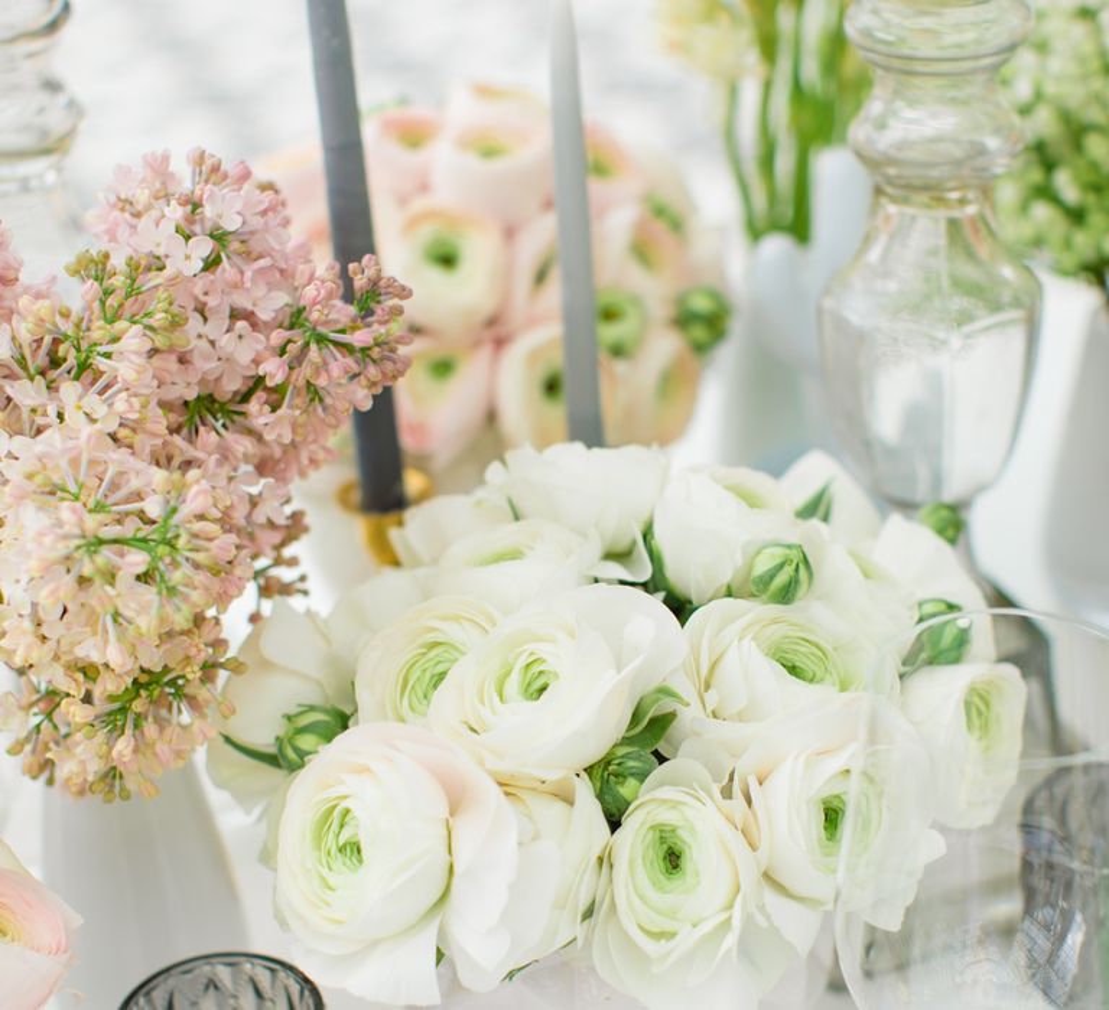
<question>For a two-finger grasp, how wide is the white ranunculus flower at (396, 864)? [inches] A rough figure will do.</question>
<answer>Approximately 3 in.</answer>
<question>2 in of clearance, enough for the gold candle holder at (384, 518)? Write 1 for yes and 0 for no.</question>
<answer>1</answer>
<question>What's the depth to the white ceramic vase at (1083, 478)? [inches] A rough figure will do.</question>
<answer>Close to 42 in.</answer>
